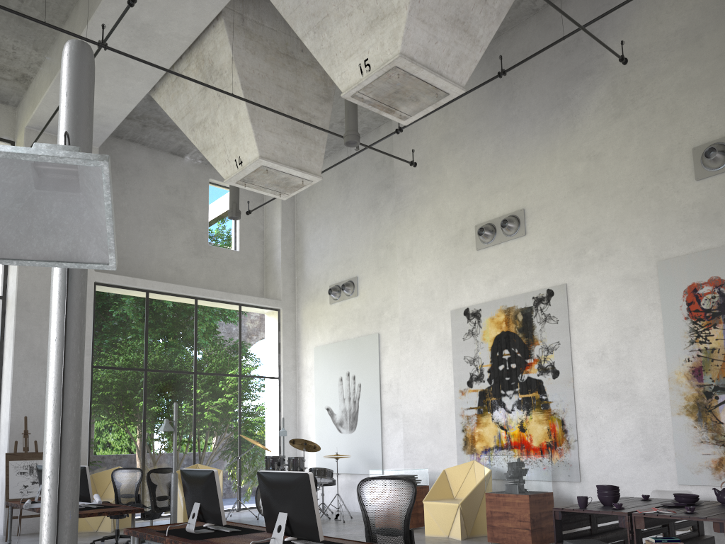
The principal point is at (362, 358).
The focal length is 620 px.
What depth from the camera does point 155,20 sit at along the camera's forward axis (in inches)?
366

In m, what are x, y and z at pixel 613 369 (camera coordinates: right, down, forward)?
(3.62, 0.16, 8.96)

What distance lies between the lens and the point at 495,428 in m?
10.4

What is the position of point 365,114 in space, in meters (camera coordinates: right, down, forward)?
(0.07, -5.30, 13.51)

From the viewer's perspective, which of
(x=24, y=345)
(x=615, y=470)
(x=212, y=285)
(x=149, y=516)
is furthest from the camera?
(x=212, y=285)

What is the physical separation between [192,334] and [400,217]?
79.8 feet

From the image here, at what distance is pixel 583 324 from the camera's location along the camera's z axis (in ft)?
30.8

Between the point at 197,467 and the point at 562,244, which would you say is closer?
the point at 562,244

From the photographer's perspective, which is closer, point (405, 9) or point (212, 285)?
point (405, 9)

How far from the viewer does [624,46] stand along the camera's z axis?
919cm

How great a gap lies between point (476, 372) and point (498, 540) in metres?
3.08

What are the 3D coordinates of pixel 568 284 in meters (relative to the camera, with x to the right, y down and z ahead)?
(3.18, -1.15, 9.61)

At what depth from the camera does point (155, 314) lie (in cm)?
3293

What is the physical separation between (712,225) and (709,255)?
1.29ft

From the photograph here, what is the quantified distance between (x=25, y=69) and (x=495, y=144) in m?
8.84

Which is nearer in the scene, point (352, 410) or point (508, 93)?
point (508, 93)

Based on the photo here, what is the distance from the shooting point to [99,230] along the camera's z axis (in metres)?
13.7

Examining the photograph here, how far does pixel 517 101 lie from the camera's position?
10589 millimetres

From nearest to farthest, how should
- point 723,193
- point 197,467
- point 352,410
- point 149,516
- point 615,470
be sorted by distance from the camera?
point 723,193
point 615,470
point 149,516
point 197,467
point 352,410

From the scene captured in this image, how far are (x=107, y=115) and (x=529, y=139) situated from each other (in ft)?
25.8

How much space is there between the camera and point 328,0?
787cm

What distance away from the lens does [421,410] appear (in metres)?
11.8

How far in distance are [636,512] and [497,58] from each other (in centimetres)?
859
